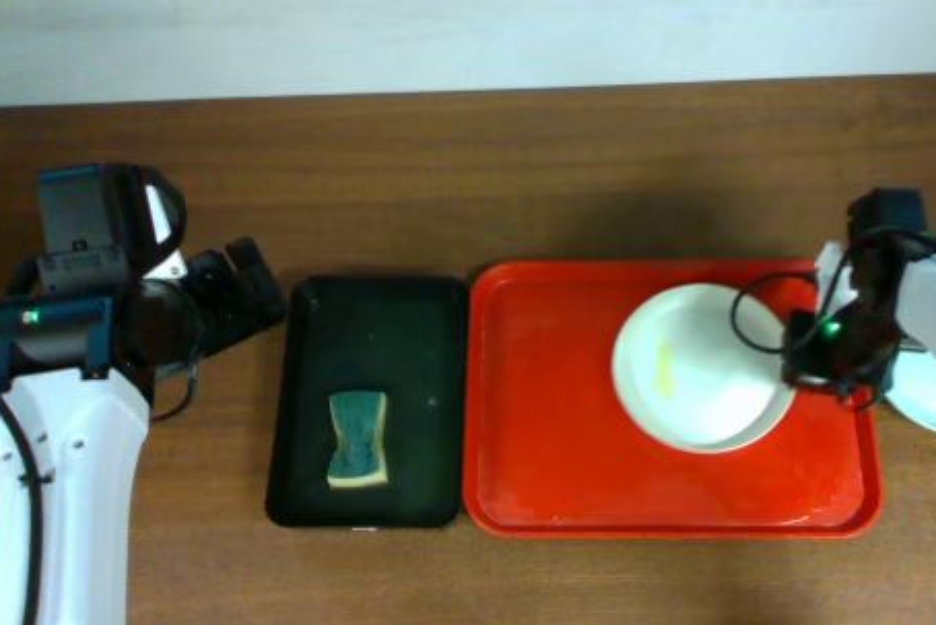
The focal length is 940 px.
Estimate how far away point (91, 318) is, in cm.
48.9
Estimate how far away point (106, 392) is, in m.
0.472
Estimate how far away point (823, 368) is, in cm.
84.5
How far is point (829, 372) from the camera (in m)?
0.845
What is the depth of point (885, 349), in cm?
78.1
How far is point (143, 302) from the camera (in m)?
0.518
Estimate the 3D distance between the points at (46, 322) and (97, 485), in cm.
9.7
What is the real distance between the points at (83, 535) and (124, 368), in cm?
9.5
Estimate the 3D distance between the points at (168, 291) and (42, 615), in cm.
25.6
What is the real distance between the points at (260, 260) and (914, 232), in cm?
51.3
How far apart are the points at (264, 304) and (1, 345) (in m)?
0.223
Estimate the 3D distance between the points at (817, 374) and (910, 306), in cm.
18.0
